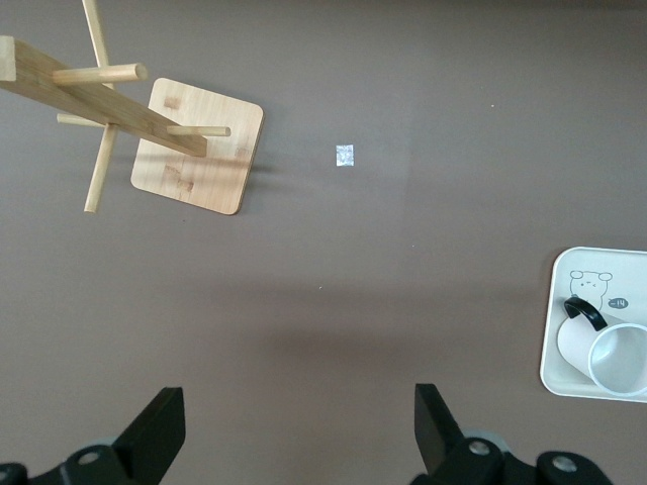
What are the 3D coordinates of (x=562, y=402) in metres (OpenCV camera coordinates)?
(0.350, 0.231, 0.575)

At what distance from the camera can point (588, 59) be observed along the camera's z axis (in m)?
0.532

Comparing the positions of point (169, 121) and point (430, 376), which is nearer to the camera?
point (169, 121)

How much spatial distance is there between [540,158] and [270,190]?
383 millimetres

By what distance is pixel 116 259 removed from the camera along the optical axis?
57.8 centimetres

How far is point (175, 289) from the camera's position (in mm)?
579

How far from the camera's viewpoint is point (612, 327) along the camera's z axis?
0.478 m

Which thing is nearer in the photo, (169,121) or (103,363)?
(169,121)

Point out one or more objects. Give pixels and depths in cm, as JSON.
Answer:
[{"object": "cup", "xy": [607, 354], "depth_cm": 56.7}, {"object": "rack", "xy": [197, 159], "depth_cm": 55.4}, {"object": "small scrap", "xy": [346, 155], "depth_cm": 55.4}, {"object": "tray", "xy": [552, 330], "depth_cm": 56.4}]

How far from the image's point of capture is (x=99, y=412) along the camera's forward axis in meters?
0.601

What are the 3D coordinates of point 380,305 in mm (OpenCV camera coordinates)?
(79, 85, 571)

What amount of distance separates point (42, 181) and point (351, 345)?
514mm

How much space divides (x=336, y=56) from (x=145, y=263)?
40.6 centimetres

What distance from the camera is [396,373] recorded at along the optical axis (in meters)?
0.579

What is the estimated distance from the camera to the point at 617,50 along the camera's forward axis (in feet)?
1.738

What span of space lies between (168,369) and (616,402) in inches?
26.32

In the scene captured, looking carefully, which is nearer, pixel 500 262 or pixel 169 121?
pixel 169 121

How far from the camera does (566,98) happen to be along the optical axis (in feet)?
1.764
